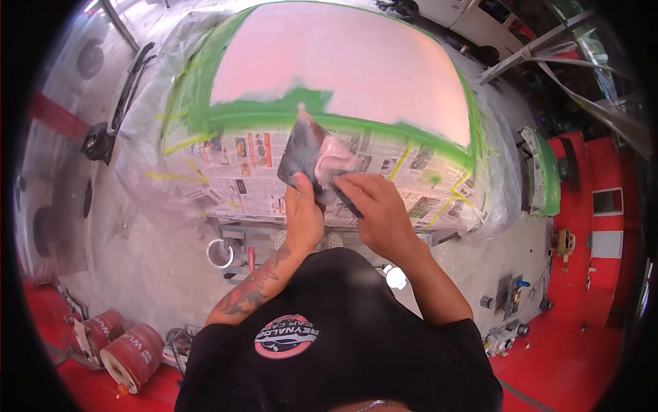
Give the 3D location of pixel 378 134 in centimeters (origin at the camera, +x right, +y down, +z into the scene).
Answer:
(17.6, -30.4, 80.5)

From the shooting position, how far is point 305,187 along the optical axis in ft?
0.880

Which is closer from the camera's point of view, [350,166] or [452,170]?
[350,166]

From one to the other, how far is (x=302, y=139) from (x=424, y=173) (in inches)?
34.92

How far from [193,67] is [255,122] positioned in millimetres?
668

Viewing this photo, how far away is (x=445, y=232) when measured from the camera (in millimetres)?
1569

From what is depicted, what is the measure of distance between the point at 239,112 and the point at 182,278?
2.175 m

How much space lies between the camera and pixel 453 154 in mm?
921

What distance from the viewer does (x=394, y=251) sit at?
27.1 centimetres

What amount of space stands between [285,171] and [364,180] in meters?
0.105

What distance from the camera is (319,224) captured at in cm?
28.5

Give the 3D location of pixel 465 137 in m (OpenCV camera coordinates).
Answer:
(0.727, -0.404, 0.961)

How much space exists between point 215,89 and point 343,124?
58.8cm

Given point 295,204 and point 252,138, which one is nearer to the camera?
point 295,204

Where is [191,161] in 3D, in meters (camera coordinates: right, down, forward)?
(-0.673, -0.226, 0.805)

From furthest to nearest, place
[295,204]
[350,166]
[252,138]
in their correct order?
[252,138] > [350,166] > [295,204]

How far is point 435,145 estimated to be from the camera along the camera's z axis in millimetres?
862

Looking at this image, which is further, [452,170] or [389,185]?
[452,170]

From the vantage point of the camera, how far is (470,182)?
104.2 cm

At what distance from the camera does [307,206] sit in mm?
271

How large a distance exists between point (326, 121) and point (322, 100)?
0.299 feet

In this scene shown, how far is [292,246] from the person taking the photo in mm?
294

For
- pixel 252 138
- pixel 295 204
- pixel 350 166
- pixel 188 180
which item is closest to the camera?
pixel 295 204
